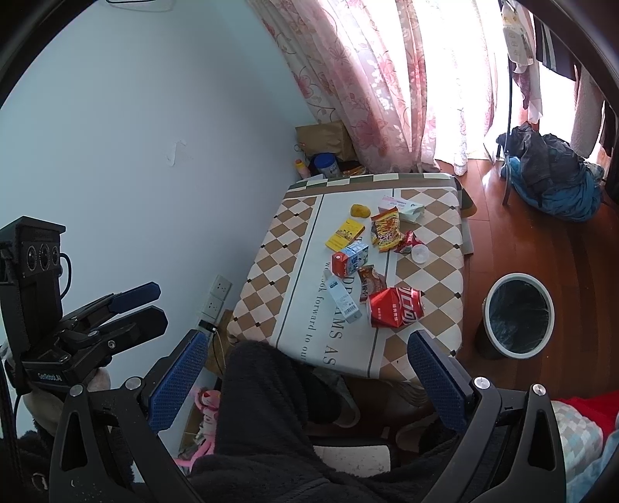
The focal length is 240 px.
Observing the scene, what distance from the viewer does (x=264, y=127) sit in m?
1.082

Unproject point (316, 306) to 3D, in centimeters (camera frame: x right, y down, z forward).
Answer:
(2.1, 9.8, 54.0)

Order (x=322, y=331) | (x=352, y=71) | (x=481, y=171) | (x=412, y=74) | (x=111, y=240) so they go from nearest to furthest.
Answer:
(x=322, y=331) < (x=111, y=240) < (x=412, y=74) < (x=352, y=71) < (x=481, y=171)

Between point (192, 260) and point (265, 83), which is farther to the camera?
point (265, 83)

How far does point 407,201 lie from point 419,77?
0.671 metres

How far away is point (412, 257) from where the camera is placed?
49.7 cm

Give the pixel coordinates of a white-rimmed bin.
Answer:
(518, 277)

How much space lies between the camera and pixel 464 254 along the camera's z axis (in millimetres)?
841

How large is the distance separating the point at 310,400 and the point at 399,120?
1152 millimetres

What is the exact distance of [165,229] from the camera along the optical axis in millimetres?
741

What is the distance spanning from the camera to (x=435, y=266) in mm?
462

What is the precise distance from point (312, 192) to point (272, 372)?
55.3 centimetres

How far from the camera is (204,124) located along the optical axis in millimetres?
800

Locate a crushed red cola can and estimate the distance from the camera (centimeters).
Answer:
(395, 308), 42.0 centimeters

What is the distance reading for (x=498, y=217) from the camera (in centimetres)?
83.8

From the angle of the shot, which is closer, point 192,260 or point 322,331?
point 322,331

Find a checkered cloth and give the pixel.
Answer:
(271,240)

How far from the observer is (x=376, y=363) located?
1.373 ft

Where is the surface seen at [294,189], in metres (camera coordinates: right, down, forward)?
(-0.044, -0.256, 0.806)

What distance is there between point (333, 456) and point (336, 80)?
4.003 feet
